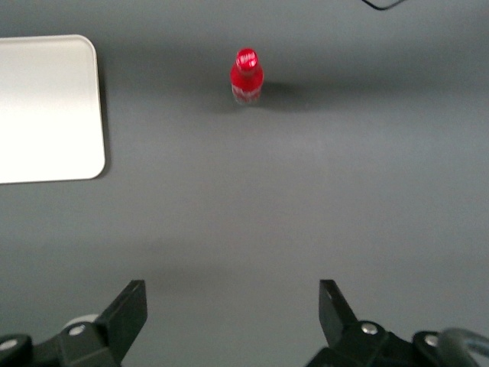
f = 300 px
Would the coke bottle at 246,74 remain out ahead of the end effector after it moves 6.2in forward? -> Yes
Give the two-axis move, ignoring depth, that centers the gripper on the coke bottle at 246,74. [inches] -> right 0.2; up 6.8
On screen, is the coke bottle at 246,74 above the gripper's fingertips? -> Yes
